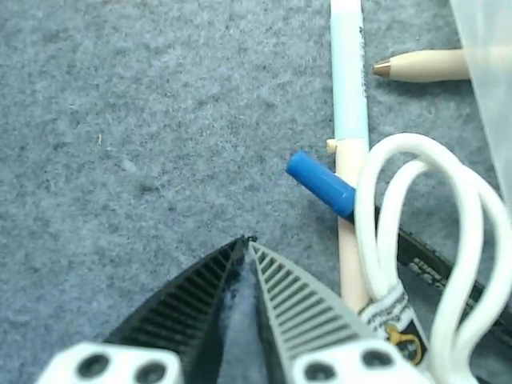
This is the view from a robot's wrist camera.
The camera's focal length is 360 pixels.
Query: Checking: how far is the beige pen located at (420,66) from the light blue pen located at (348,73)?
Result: About 27mm, straight-line.
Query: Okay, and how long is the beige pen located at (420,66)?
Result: It measures roughly 34mm.
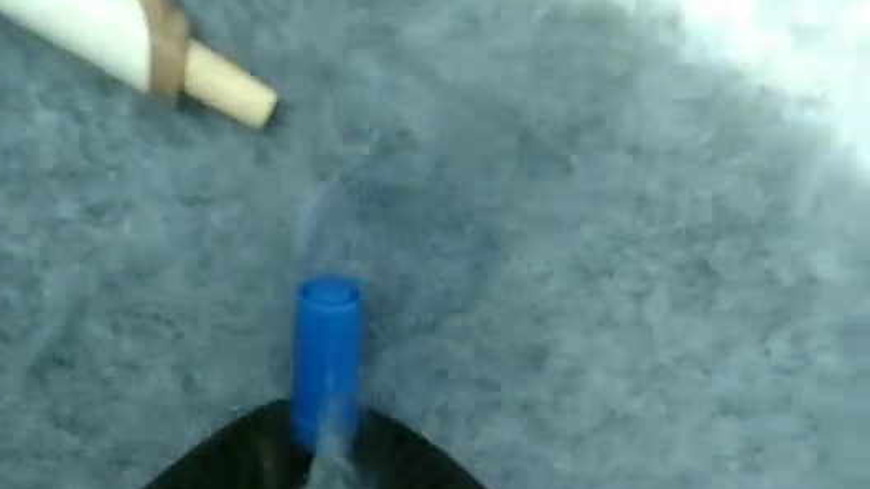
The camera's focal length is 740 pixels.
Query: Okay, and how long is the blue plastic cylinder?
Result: It measures roughly 22mm.
